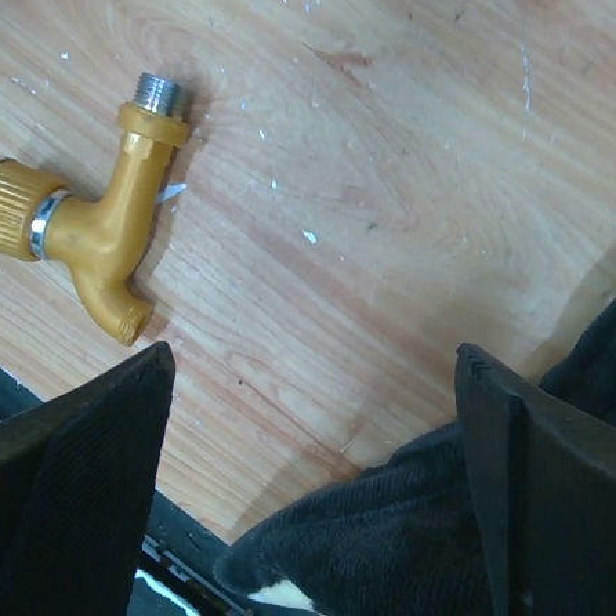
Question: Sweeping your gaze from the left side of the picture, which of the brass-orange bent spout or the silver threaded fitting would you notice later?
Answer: the silver threaded fitting

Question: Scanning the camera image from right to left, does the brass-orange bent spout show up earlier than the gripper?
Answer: no

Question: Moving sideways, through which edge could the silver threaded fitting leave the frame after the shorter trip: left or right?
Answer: left

